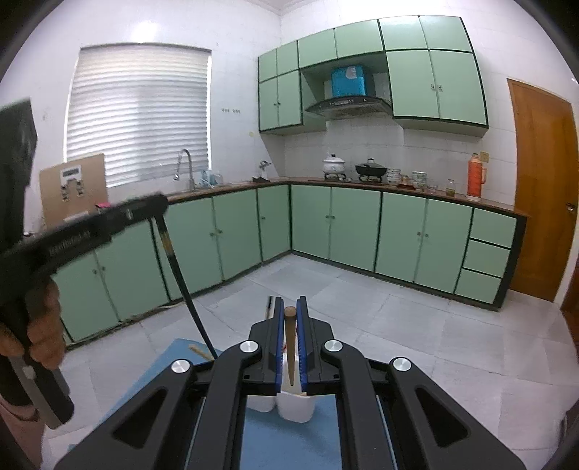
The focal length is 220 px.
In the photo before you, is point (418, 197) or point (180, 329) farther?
point (418, 197)

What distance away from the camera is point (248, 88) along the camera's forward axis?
2.044 metres

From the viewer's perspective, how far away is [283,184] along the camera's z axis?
2091 millimetres

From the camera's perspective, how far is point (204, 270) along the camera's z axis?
1.600 metres

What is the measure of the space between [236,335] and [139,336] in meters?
0.671

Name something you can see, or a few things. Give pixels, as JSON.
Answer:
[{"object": "blue mat", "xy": [290, 439]}, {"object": "brown wooden chopstick", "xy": [290, 347]}]

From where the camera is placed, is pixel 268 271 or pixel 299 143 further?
pixel 299 143

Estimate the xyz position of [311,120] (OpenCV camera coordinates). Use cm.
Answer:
(22.2, -129.2, 202.5)

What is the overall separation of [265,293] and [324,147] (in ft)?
5.699

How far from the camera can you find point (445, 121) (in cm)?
113.0

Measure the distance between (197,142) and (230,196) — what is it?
75.8 centimetres

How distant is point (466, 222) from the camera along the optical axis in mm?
1172

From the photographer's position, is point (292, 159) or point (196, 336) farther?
point (292, 159)

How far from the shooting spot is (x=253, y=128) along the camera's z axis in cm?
227.6

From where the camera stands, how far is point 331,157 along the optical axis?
6.687 ft

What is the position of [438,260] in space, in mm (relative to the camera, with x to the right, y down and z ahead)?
(1115, 110, 1398)

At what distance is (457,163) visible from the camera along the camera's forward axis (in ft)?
4.817

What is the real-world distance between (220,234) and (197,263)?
0.286m
